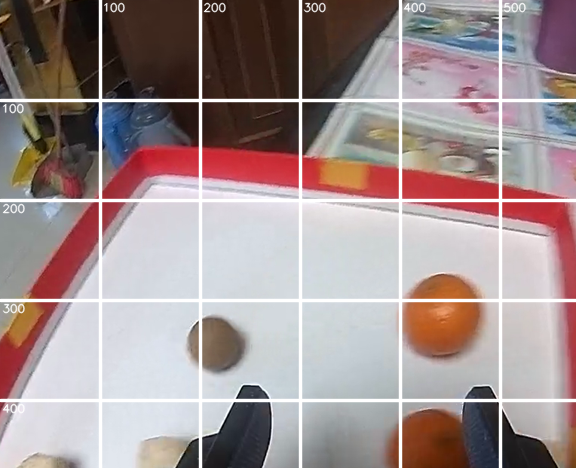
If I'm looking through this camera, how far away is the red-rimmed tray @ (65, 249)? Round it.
Approximately 0.23 m.
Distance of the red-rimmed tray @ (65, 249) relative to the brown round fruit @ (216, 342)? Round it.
Approximately 0.11 m.
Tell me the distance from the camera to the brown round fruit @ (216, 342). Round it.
0.19 m.
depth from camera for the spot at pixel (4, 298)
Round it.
The camera is 1.45 m from the spot at pixel (4, 298).
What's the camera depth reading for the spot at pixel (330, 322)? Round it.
Depth: 0.21 m.
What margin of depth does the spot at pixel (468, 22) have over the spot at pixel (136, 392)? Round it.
Around 0.29 m, I think.
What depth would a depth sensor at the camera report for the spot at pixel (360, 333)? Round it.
It's roughly 0.20 m from the lens.
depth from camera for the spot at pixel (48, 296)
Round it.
Around 0.22 m.
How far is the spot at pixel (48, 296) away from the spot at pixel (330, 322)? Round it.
The distance is about 0.15 m.
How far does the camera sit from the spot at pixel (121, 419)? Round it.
0.19 m, roughly.
